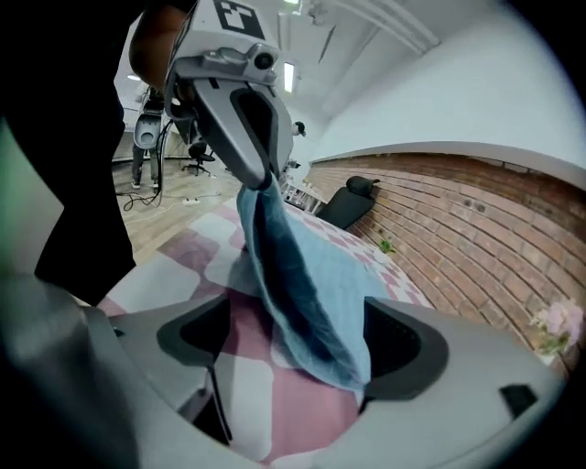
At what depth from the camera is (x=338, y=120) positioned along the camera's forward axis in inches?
104.50

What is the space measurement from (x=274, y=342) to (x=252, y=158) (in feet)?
0.525

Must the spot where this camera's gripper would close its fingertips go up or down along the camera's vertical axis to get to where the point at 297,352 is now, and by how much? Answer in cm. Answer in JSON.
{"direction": "down", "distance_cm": 5.9}

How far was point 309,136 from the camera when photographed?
3777 millimetres

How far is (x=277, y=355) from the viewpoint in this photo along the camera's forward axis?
3.79 inches

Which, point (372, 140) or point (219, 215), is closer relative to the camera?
point (219, 215)

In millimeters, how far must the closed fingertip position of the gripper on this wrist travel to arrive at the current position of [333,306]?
111

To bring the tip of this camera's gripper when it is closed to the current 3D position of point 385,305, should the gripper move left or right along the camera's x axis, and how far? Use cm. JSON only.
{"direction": "right", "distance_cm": 5.5}

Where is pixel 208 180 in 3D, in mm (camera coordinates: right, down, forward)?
(-1846, -1081, 2598)

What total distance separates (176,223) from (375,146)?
2.043 m

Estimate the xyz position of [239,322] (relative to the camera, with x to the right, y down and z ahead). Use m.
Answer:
(-0.050, 0.084, 0.108)

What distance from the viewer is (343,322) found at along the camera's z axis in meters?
0.159

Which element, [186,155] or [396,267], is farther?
[186,155]

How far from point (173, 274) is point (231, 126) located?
0.148 metres

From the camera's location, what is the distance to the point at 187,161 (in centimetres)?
276.3

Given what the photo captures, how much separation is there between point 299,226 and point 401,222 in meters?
0.681

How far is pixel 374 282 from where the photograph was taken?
0.300 m

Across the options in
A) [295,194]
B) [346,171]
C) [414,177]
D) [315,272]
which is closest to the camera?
[315,272]

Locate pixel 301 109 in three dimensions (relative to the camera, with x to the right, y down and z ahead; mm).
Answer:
(226, -3674, 3371)

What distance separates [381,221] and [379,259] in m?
0.480

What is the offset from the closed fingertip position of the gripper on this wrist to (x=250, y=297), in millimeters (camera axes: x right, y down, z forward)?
(-41, 19, 32)

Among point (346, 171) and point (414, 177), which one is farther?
point (346, 171)

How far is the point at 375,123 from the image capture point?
107.7 cm

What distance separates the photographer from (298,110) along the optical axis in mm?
3383

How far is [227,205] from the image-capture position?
1.000ft

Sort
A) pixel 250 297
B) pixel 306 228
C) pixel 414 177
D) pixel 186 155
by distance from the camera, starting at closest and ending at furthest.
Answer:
pixel 250 297 < pixel 306 228 < pixel 414 177 < pixel 186 155

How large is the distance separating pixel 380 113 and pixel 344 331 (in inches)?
71.87
